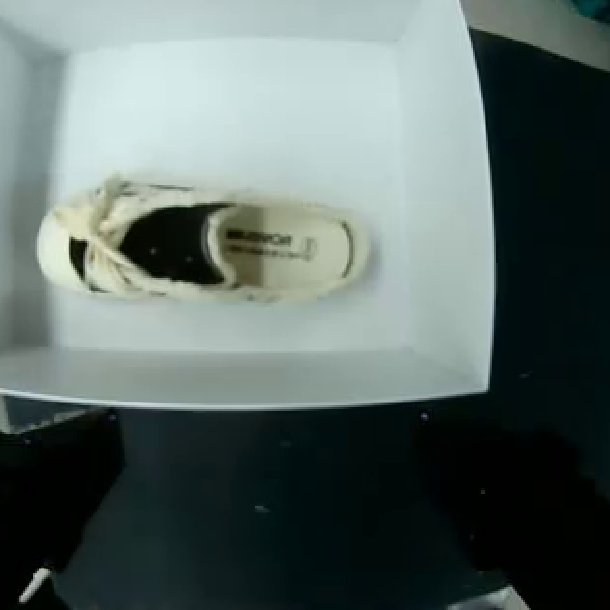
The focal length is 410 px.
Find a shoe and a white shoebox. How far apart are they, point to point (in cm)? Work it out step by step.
Shoe: at (128, 238), depth: about 28.0 cm
White shoebox: at (300, 68), depth: about 34.3 cm
Difference across the image: about 20.9 cm
Depth difference = 34.3 - 28.0 = 6.3 cm
Straight-line distance = sqrt(difference across the image^2 + depth difference^2) = sqrt(20.9^2 + 6.3^2) = 21.8 cm
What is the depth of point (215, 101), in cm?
34.2
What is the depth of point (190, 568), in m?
0.35
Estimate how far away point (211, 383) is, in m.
0.25
